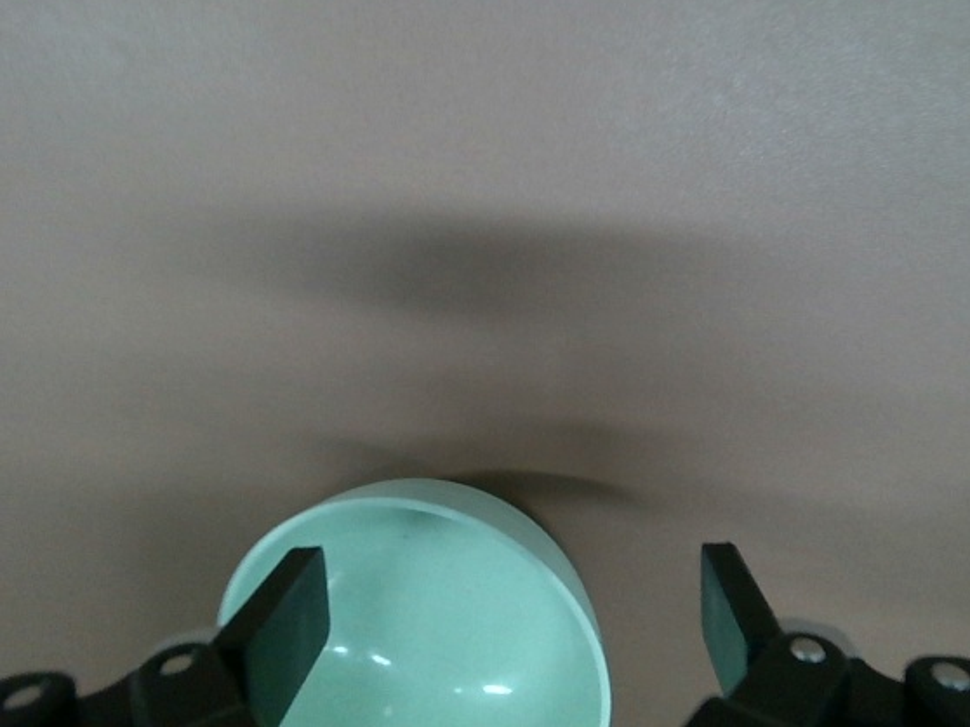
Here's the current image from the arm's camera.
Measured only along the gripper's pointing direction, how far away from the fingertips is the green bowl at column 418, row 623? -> 96 millimeters.
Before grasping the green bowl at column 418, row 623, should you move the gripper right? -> Nope.
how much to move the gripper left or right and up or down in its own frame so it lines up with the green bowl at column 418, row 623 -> Left 45 millimeters / down 76 millimeters.
